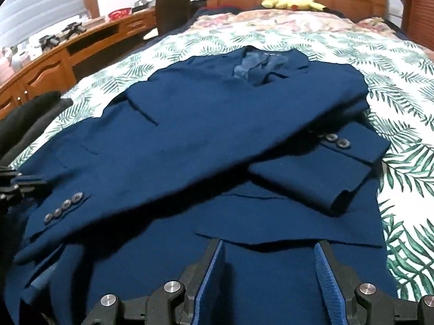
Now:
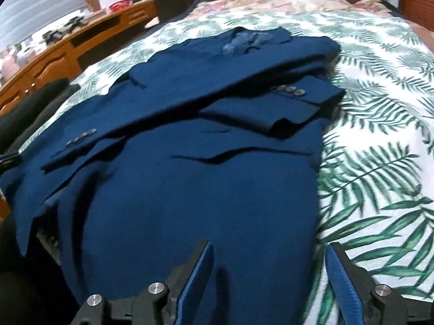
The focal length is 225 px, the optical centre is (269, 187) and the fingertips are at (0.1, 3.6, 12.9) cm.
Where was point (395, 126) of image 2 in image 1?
out of view
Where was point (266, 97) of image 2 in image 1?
[313, 153]
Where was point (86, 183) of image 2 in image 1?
[83, 259]
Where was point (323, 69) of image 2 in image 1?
[362, 110]
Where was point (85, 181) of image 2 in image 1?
[81, 256]
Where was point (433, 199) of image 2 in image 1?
out of view
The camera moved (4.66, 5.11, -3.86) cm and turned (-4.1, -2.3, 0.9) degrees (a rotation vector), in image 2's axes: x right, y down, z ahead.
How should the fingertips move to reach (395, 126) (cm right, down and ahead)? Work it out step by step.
Match in image 1: out of view, so can't triangulate
Estimated depth ≈ 21.0 cm
Right of the camera ≈ 13.7 cm
Down from the camera ≈ -6.7 cm
Offset = (right, down, depth) − fingertips = (13.7, -6.7, 21.0) − (0.1, 3.6, 12.9) = (13.6, -10.3, 8.1) cm
If I closed now, would that point be between the fingertips? no
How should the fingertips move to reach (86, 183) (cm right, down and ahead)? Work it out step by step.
Match in image 1: (83, 259)
Lens distortion: too large to triangulate
Estimated depth ≈ 17.2 cm
Right of the camera ≈ -18.5 cm
Down from the camera ≈ -0.4 cm
Offset = (right, down, depth) − fingertips = (-18.5, -0.4, 17.2) − (0.1, 3.6, 12.9) = (-18.6, -4.0, 4.3) cm
If I closed now, would that point be between the fingertips? no
